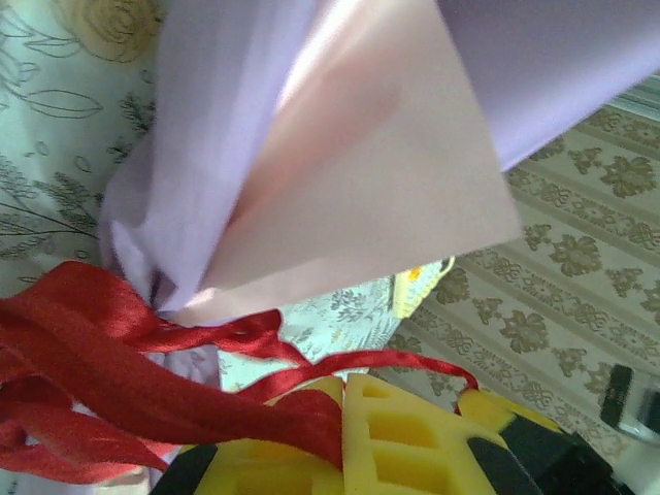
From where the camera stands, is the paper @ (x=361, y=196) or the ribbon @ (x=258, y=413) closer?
The ribbon.
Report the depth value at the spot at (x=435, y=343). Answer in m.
0.674 meters.
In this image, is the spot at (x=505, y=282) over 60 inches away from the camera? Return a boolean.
False
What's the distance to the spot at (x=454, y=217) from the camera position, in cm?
10.7 centimeters.
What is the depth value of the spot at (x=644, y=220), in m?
0.584 meters.
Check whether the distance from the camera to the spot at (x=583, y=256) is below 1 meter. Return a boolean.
True
